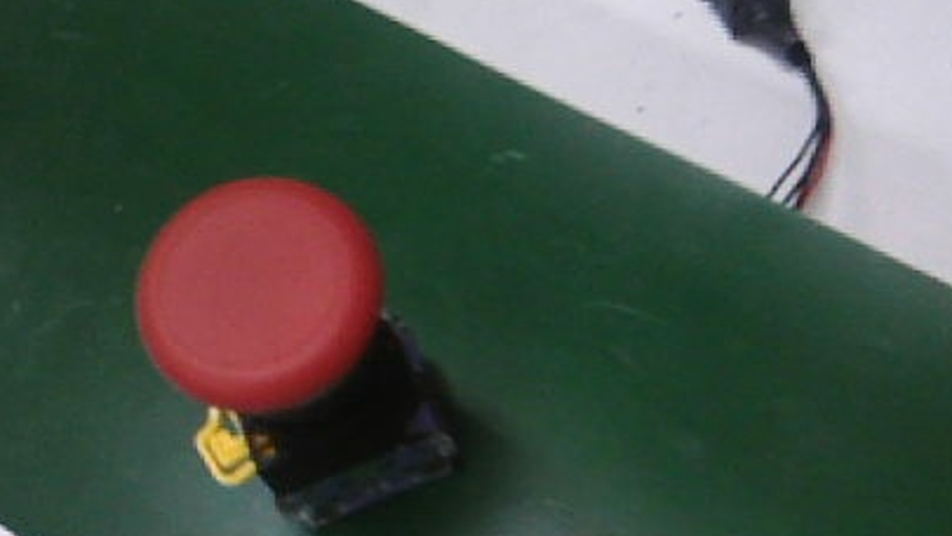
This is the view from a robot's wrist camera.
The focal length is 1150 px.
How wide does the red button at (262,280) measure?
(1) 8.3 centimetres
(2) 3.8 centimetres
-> (2) 3.8 centimetres
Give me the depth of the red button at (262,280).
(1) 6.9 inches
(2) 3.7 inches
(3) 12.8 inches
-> (1) 6.9 inches
